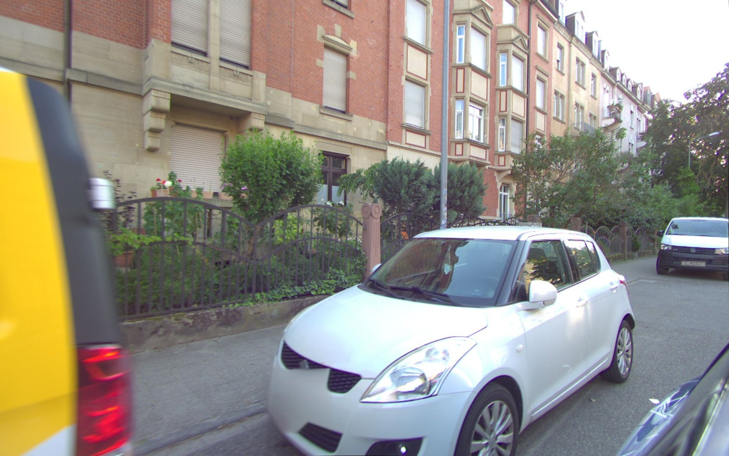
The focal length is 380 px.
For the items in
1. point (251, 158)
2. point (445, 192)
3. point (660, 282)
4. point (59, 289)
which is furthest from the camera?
point (660, 282)

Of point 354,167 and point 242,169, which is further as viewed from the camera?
point 354,167

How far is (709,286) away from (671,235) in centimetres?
348

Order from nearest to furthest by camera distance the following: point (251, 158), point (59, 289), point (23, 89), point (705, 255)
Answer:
point (23, 89)
point (59, 289)
point (251, 158)
point (705, 255)

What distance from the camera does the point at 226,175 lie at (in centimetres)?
505

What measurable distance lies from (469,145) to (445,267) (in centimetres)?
1523

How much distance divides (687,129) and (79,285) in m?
41.9

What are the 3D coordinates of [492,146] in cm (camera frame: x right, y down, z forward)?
(734, -411, 2085)

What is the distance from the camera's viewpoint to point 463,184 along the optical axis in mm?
8067

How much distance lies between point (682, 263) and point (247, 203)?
13.8 meters

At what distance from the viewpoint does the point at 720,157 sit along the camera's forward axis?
3065 centimetres

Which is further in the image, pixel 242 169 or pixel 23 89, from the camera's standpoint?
pixel 242 169

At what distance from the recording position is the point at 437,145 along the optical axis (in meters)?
17.3

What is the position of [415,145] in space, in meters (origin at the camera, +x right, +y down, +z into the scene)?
(2.39, -3.22, 16.12)

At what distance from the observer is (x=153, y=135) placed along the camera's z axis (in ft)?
29.7

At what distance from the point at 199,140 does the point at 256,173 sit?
246 inches

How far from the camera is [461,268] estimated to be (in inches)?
163

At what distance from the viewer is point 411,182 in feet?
24.3

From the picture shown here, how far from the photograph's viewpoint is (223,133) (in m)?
10.7

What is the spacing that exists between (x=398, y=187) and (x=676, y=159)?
3657 centimetres

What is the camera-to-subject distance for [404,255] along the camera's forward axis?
3526mm

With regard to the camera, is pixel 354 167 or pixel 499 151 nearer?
pixel 354 167

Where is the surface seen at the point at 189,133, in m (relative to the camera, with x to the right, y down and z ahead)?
(-4.57, -2.33, 10.12)
